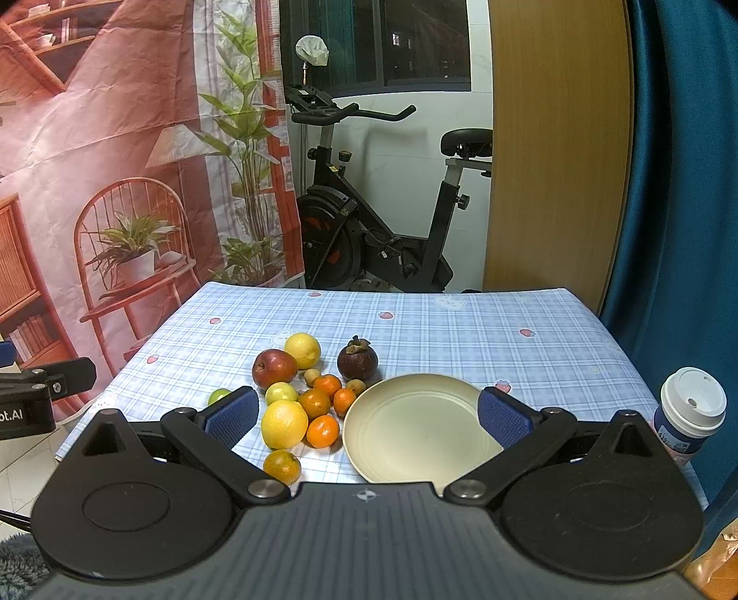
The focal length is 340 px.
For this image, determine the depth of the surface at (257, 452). about 0.379 m
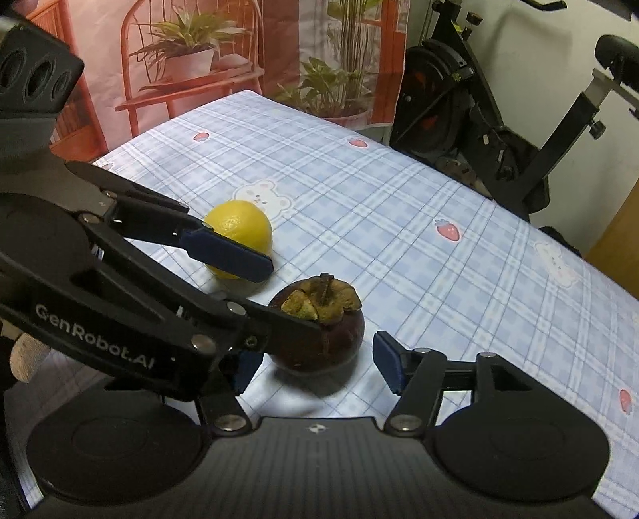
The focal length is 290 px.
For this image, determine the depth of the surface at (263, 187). about 0.265 m
